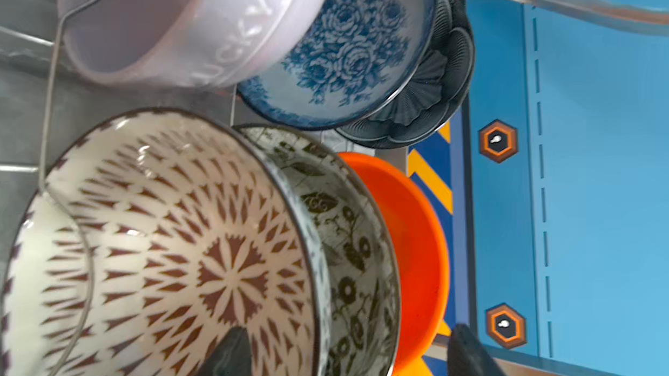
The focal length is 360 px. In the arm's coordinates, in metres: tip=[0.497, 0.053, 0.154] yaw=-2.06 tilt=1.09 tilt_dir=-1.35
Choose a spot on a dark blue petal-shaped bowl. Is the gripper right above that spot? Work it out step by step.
Dark blue petal-shaped bowl: at (438, 90)
Going straight down, the gripper lands at: (176, 295)
Error right in the picture ≈ 0.172 m
Error up in the picture ≈ 0.112 m
Picture right, in the arm's axes = (cos(yaw), sin(yaw)) = (cos(-2.06), sin(-2.06)) = (-0.470, -0.883)
Picture up, in the arm's axes = (-sin(yaw), cos(yaw)) = (0.883, -0.470)
Move = error right × picture right + error up × picture up = 0.172 × (-0.470, -0.883) + 0.112 × (0.883, -0.470) = (0.018, -0.205) m
New position = tip + move = (0.497, 0.053) + (0.018, -0.205) = (0.515, -0.152) m
Length of the move = √(0.018² + (-0.205)²) = 0.206 m
Lined up (within 0.02 m)? 0.206 ≥ 0.02, so no
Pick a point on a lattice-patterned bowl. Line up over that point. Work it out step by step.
Lattice-patterned bowl: at (179, 260)
Going straight down, the gripper lands at: (176, 295)
Error right in the picture ≈ 0.001 m
Error up in the picture ≈ 0.012 m
Picture right, in the arm's axes = (cos(yaw), sin(yaw)) = (cos(-2.06), sin(-2.06)) = (-0.470, -0.883)
Picture up, in the arm's axes = (-sin(yaw), cos(yaw)) = (0.883, -0.470)
Move = error right × picture right + error up × picture up = 0.001 × (-0.470, -0.883) + 0.012 × (0.883, -0.470) = (0.010, -0.007) m
New position = tip + move = (0.497, 0.053) + (0.010, -0.007) = (0.507, 0.046) m
Length of the move = √(0.010² + (-0.007)²) = 0.012 m
Lined up before moving (within 0.02 m)? 0.012 < 0.02, so yes
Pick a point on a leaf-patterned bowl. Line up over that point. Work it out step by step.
Leaf-patterned bowl: at (349, 260)
Going straight down, the gripper lands at: (176, 295)
Error right in the picture ≈ 0.059 m
Error up in the picture ≈ 0.009 m
Picture right, in the arm's axes = (cos(yaw), sin(yaw)) = (cos(-2.06), sin(-2.06)) = (-0.470, -0.883)
Picture up, in the arm's axes = (-sin(yaw), cos(yaw)) = (0.883, -0.470)
Move = error right × picture right + error up × picture up = 0.059 × (-0.470, -0.883) + 0.009 × (0.883, -0.470) = (-0.020, -0.056) m
New position = tip + move = (0.497, 0.053) + (-0.020, -0.056) = (0.477, -0.003) m
Length of the move = √((-0.020)² + (-0.056)²) = 0.059 m
Lined up before moving (within 0.02 m)? 0.059 ≥ 0.02, so no
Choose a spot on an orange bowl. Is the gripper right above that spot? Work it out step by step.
Orange bowl: at (417, 250)
Going straight down, the gripper lands at: (176, 295)
Error right in the picture ≈ 0.102 m
Error up in the picture ≈ 0.011 m
Picture right, in the arm's axes = (cos(yaw), sin(yaw)) = (cos(-2.06), sin(-2.06)) = (-0.470, -0.883)
Picture up, in the arm's axes = (-sin(yaw), cos(yaw)) = (0.883, -0.470)
Move = error right × picture right + error up × picture up = 0.102 × (-0.470, -0.883) + 0.011 × (0.883, -0.470) = (-0.038, -0.095) m
New position = tip + move = (0.497, 0.053) + (-0.038, -0.095) = (0.459, -0.042) m
Length of the move = √((-0.038)² + (-0.095)²) = 0.102 m
Lined up (within 0.02 m)? 0.102 ≥ 0.02, so no
